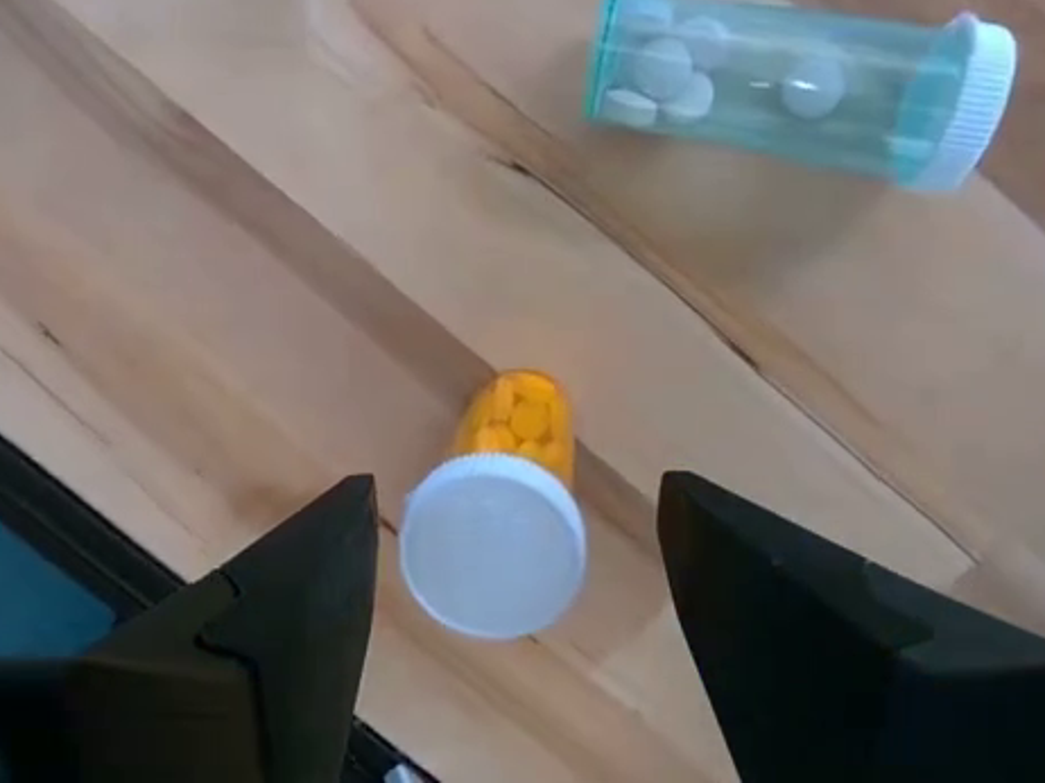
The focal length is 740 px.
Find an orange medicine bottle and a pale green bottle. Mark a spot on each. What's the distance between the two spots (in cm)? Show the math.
Orange medicine bottle: pixel (503, 512), depth ~ 10.2 cm
Pale green bottle: pixel (786, 71), depth ~ 12.6 cm
Difference across the image ~ 8.8 cm
Depth difference = 12.6 - 10.2 = 2.4 cm
Straight-line distance = sqrt(difference across the image**2 + depth difference**2) = sqrt(8.8**2 + 2.4**2) = 9.1 cm
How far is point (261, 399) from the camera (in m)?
0.169
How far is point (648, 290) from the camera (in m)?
0.150
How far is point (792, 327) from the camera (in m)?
0.149
